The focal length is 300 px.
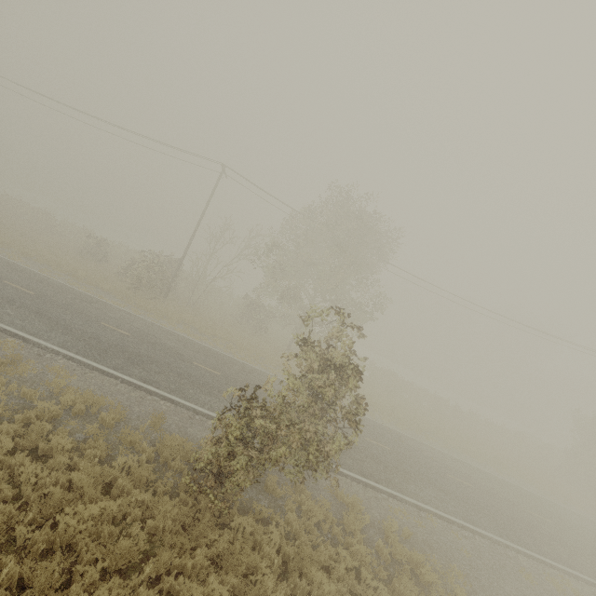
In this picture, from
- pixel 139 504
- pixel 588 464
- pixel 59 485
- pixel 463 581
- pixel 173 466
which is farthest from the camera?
pixel 588 464

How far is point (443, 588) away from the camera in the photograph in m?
9.02

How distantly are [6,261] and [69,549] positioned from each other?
60.7 ft

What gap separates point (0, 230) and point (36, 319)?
15.8 metres

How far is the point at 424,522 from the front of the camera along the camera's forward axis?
11.6m

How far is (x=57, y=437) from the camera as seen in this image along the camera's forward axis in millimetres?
7383

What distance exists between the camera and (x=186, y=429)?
10617 mm

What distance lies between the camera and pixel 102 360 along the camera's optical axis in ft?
39.5

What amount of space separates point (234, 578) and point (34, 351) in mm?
10287

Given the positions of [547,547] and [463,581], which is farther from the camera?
[547,547]

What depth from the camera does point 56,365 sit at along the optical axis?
10.4 metres

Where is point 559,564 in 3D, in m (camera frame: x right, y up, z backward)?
(11.24, -11.49, -12.83)

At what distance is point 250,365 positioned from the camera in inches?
750

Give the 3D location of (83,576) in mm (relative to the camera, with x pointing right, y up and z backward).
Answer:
(-3973, -5162, -5516)

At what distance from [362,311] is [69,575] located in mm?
20302

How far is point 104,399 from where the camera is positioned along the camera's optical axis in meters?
10.2

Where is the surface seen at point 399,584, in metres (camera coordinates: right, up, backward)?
(2.81, -7.90, -8.22)

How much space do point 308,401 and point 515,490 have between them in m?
19.4

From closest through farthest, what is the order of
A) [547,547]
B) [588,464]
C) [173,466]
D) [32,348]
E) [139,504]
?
[139,504], [173,466], [32,348], [547,547], [588,464]

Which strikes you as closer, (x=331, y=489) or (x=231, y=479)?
(x=231, y=479)

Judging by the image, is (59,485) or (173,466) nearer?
(59,485)

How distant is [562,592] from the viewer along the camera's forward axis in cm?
1135
